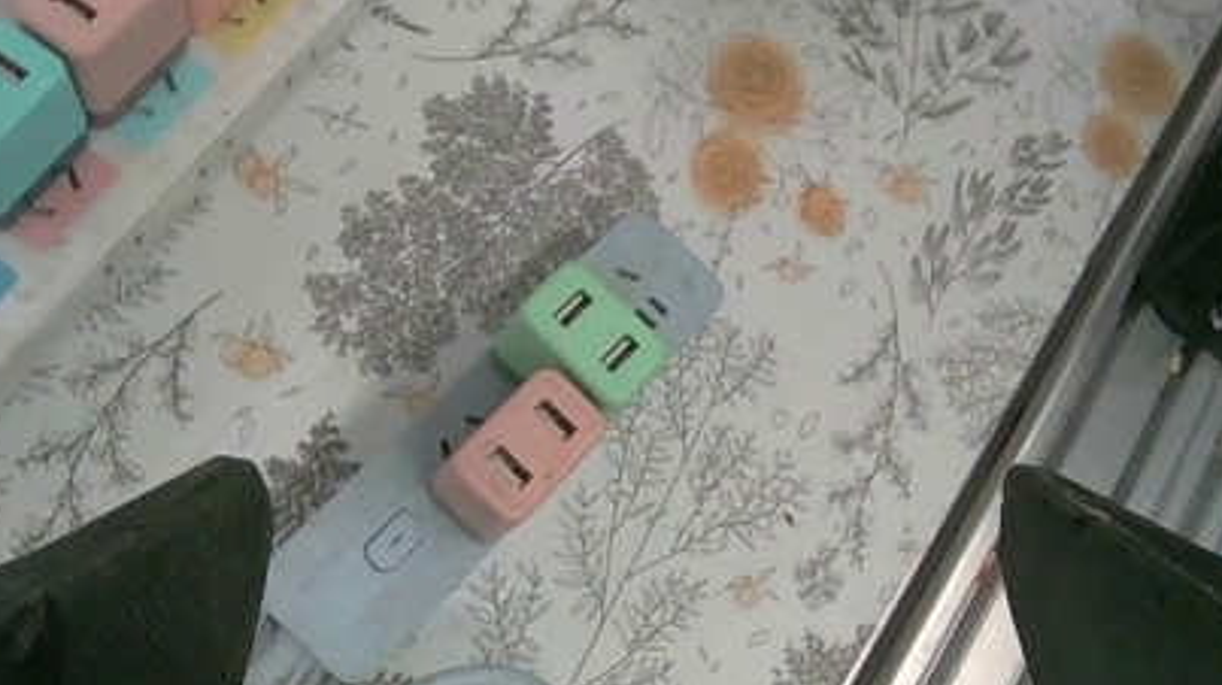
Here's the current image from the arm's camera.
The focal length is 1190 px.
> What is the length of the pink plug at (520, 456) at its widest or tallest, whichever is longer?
I make the pink plug at (520, 456) about 4.8 centimeters.
